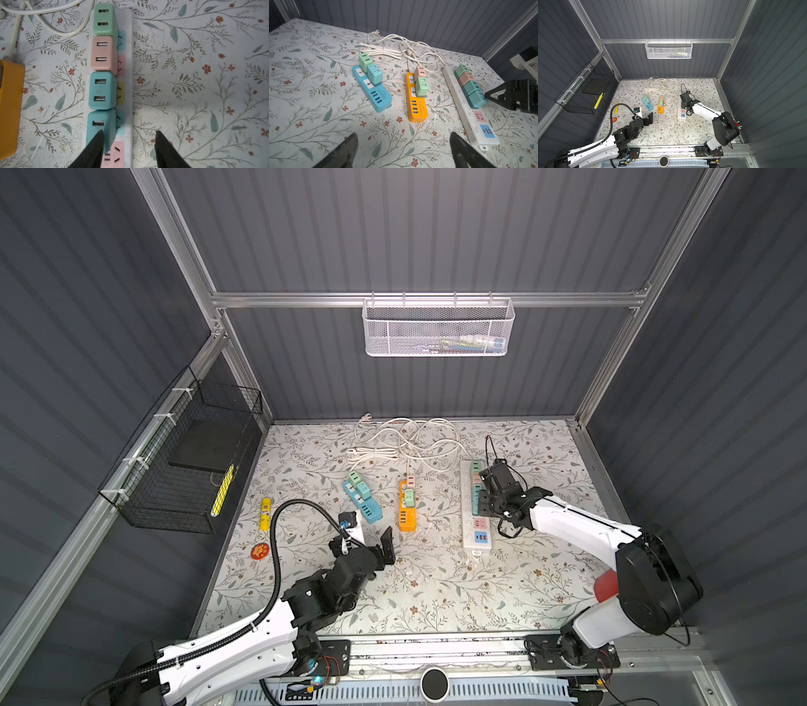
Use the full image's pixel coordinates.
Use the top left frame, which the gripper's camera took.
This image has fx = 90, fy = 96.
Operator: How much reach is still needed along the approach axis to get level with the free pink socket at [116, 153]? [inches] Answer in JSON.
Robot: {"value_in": 0.7}
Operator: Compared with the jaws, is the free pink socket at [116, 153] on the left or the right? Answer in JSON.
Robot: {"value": "left"}
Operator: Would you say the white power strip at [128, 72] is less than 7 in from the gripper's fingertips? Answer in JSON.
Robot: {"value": true}
